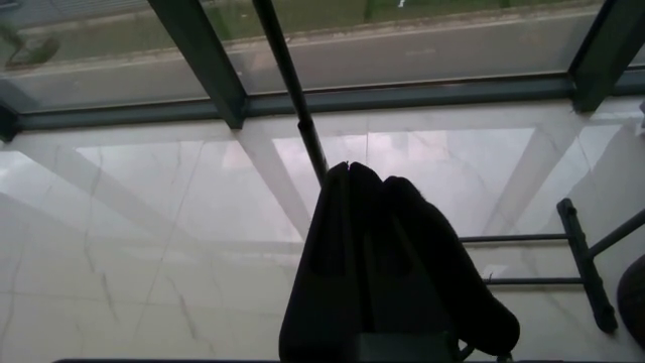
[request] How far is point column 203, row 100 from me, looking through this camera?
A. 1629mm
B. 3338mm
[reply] A
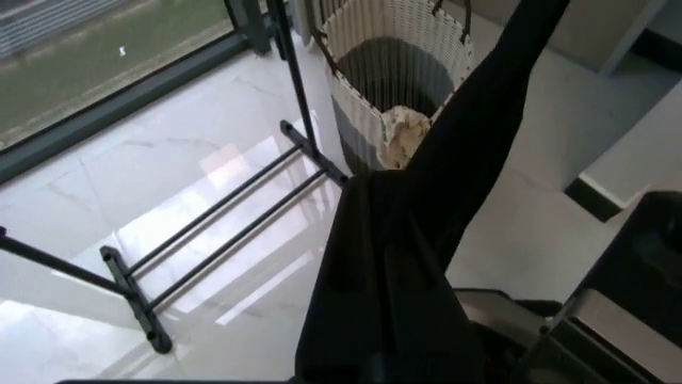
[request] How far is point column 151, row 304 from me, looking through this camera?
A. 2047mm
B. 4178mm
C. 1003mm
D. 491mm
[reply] C
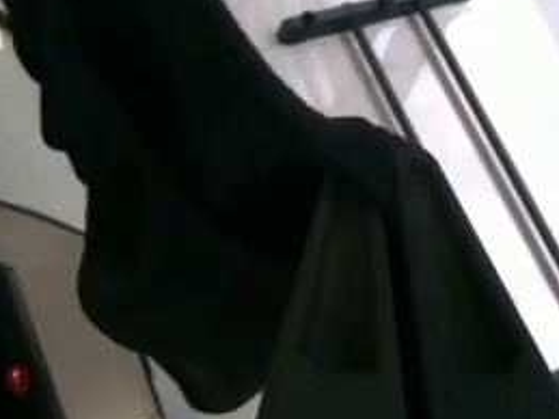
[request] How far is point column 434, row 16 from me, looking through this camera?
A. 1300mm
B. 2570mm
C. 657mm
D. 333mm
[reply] A
